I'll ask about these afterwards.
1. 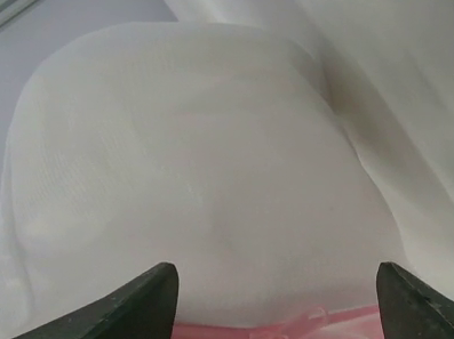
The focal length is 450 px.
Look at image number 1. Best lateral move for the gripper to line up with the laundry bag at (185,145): left.
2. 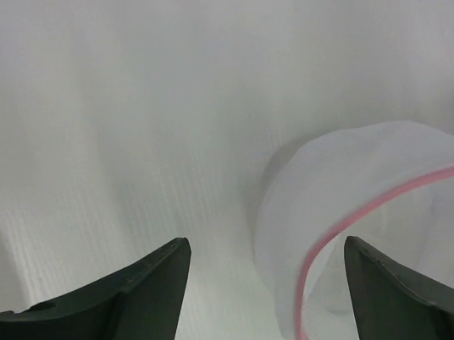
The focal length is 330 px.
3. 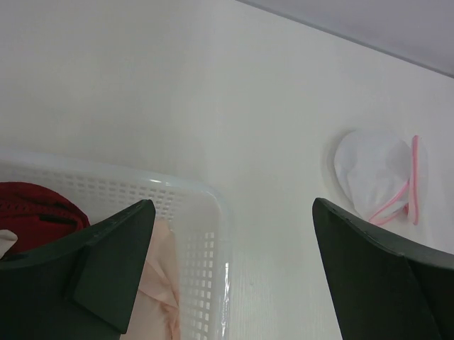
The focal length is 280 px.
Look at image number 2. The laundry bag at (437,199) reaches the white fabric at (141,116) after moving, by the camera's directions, 254 millimetres to the left, 61 millimetres up and 66 millimetres back.
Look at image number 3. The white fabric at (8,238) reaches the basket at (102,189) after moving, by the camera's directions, 57 millimetres to the right, 39 millimetres up and 53 millimetres forward.
